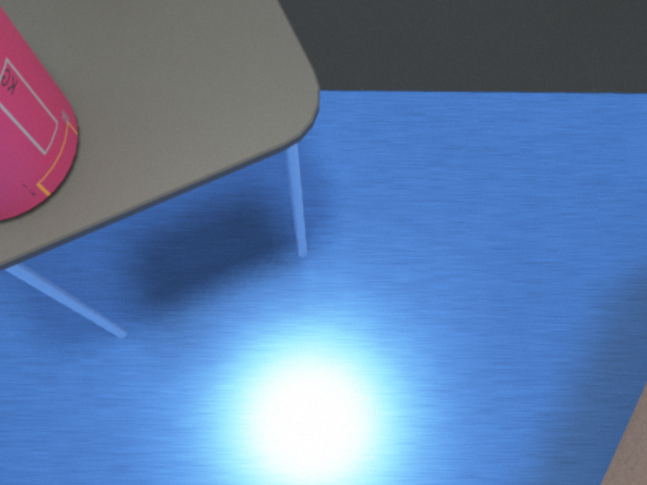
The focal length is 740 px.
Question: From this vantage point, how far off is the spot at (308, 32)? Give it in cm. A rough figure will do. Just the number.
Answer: 132

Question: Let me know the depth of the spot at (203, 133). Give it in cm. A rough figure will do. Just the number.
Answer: 33

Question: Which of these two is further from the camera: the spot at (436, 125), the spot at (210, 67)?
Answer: spot at (436, 125)

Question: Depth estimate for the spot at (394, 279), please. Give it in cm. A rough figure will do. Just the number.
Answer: 58

